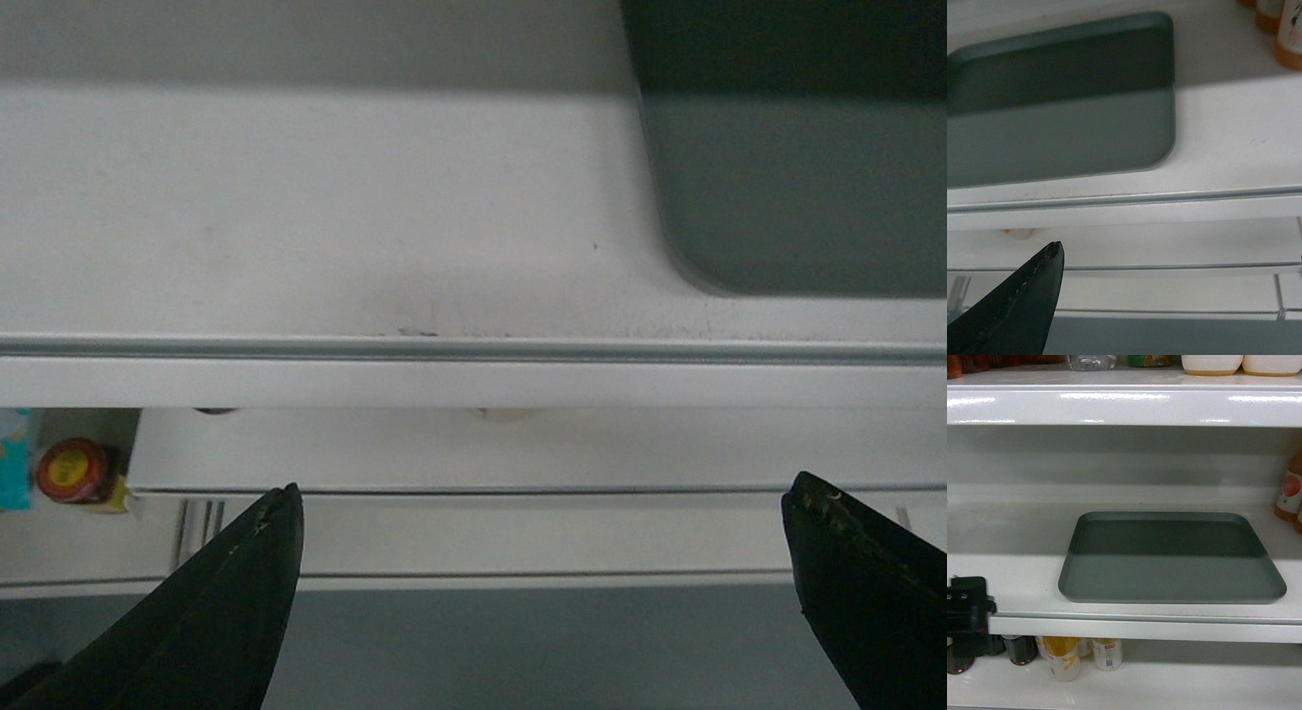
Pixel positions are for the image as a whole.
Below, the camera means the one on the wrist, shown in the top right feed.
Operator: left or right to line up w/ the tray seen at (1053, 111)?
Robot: left
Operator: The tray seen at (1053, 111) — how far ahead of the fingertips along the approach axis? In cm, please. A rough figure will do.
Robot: 27 centimeters
